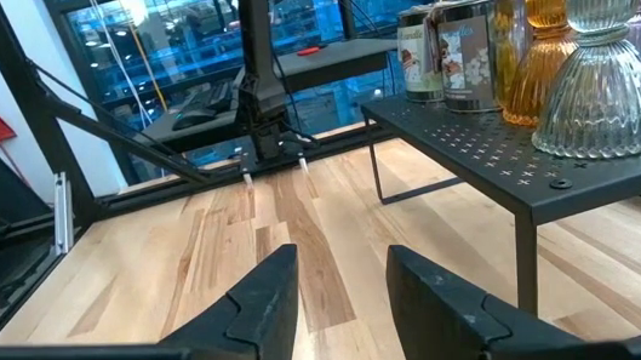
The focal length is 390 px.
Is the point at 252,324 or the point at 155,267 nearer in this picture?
the point at 252,324

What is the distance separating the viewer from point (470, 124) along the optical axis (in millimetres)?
313

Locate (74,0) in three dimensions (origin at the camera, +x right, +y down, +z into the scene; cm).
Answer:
(-189.5, -138.0, 300.5)

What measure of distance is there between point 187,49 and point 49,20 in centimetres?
100.1

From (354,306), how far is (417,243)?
0.110m

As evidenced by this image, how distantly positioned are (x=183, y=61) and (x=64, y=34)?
0.913m

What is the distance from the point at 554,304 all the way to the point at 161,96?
3.468 m

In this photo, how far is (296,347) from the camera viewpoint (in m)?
0.319

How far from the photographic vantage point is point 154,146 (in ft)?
2.516

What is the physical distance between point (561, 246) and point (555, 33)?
194mm

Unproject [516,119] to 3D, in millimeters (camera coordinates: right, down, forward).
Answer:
(142, -44, 289)

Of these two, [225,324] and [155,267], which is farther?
[155,267]

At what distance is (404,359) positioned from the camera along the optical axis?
283mm

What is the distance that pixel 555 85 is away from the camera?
0.230 meters

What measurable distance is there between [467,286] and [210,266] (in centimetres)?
43.6

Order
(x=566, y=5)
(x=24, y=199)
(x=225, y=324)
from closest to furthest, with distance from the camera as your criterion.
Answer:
(x=225, y=324)
(x=566, y=5)
(x=24, y=199)

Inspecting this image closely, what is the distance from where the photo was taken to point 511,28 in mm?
298

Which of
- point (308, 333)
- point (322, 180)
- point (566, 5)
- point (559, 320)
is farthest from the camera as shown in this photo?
point (322, 180)

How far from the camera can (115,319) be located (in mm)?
417

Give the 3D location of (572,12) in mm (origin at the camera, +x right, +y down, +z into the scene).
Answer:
(136, -90, 216)

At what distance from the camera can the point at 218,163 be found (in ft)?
2.840

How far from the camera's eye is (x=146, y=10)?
10.099 feet

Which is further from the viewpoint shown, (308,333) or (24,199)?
(24,199)
